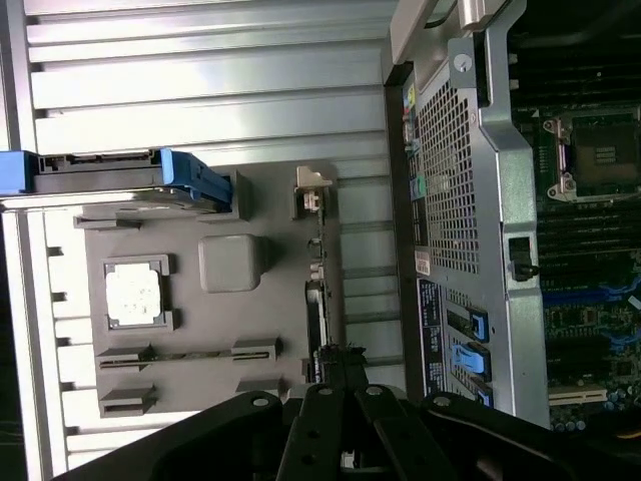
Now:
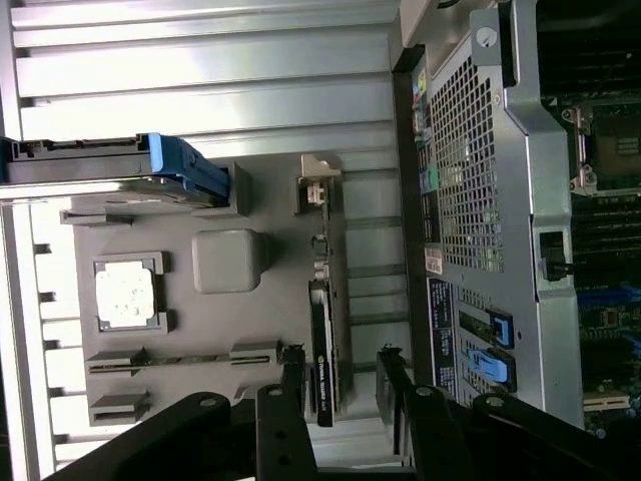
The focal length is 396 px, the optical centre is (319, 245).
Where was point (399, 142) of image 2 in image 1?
[390, 152]
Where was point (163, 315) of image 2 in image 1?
[169, 313]
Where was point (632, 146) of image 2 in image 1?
[609, 155]
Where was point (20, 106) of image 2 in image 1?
[35, 117]
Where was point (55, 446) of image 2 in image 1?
[67, 437]
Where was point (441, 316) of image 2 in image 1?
[430, 314]
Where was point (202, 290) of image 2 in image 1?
[208, 290]
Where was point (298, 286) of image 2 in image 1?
[296, 286]
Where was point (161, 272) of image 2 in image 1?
[167, 273]
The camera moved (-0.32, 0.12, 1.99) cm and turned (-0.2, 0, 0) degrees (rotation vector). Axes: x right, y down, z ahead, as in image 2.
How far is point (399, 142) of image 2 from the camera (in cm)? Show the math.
In image 1: (390, 152)
Lens distortion: small
Corrected for the turn = (390, 152) rotated by (0.2, 0, 0) degrees = (390, 151)
Parallax in x = 390 - 399 = -9 px, too small to triangulate
Depth ≈ 30.7 cm
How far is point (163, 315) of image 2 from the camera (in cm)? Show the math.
In image 1: (169, 313)
Lens distortion: small
Corrected for the turn = (169, 313) rotated by (0.2, 0, 0) degrees = (169, 312)
Parallax in x = 169 - 163 = 6 px, too small to triangulate
Depth ≈ 30.6 cm
